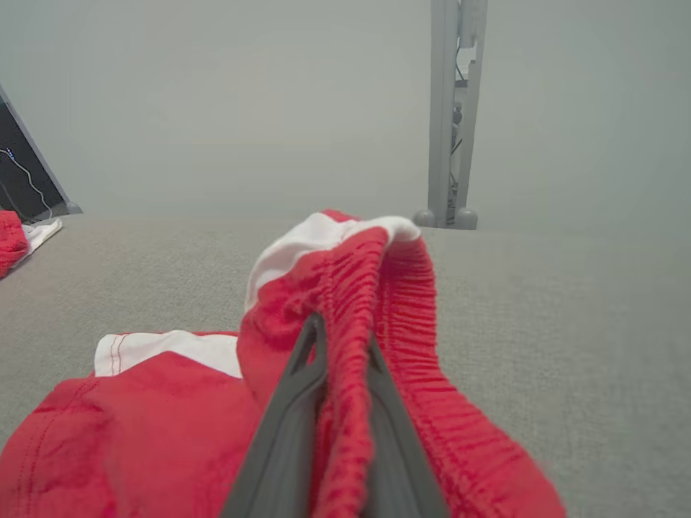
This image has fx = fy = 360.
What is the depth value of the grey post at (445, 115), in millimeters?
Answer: 573 millimeters
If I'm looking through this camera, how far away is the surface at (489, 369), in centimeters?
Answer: 21.1 centimeters
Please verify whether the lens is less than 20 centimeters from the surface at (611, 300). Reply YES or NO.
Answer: NO
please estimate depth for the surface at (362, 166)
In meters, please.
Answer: 0.652 meters
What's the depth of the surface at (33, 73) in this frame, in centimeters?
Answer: 74.2 centimeters
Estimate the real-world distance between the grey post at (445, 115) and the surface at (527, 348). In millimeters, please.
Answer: 449 millimeters
